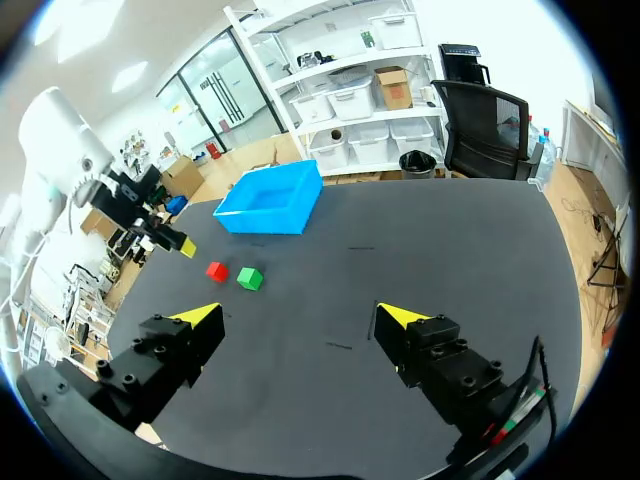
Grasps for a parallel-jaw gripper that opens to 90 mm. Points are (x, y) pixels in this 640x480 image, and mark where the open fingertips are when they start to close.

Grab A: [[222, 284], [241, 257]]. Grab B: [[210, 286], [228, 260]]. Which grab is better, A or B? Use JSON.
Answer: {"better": "B", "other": "misses"}

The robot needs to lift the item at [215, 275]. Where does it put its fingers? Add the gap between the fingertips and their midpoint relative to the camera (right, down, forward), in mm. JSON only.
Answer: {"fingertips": [[211, 283], [227, 263]], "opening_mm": 57, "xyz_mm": [-188, 86, 420]}

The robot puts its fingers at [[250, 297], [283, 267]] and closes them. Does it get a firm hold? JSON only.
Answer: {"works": false, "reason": "slips"}

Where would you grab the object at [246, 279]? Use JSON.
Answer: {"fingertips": [[238, 295], [268, 267]]}

